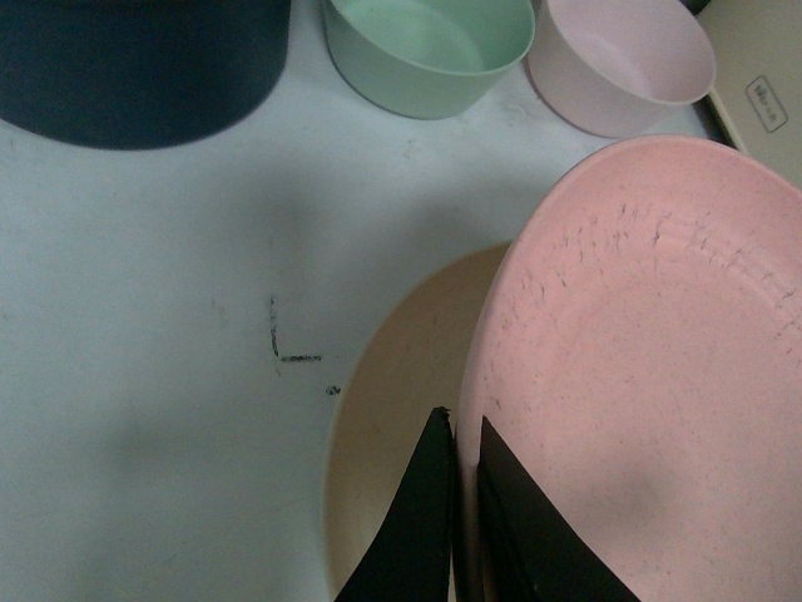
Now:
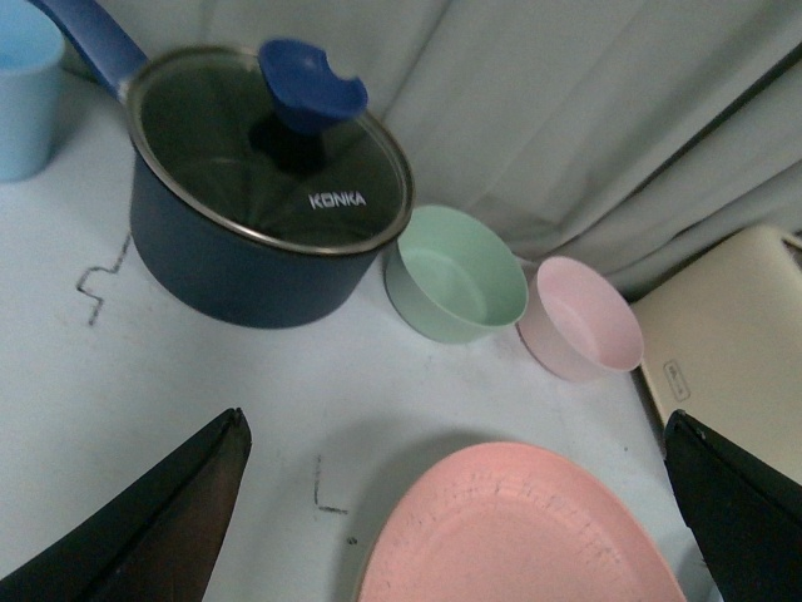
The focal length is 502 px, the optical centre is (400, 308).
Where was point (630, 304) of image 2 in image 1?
[695, 14]
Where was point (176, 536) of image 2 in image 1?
on the gripper
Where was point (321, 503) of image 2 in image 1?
[283, 353]
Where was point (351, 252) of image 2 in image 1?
out of view
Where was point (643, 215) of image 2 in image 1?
out of view
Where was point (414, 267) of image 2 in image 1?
[368, 24]
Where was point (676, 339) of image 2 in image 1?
[764, 43]
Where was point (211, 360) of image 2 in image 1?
[95, 203]
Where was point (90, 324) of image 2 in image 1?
out of view
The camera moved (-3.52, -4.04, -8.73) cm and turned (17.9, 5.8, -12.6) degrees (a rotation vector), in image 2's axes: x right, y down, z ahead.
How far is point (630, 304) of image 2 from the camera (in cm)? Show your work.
Same point in image 1: (695, 14)
Lens distortion: small
With the camera's turn undone = (695, 14) rotated by (-17.9, -5.8, 12.6) degrees = (638, 259)
Parallax in y = 259 - 304 = -45 px
Pixels from centre = 259 - 308 = -49 px
Depth = (focal length · move down - pixels from centre · move ahead) / parallax = (502 · (-4.04) - (-49) · (-8.73)) / (-45) = (-2028.08 - 427.77) / (-45) = -2455.85 / (-45) = 54.6 cm
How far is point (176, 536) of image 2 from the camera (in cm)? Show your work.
Same point in image 1: it moves with the camera, so can't triangulate
Depth ≈ 7.5 cm
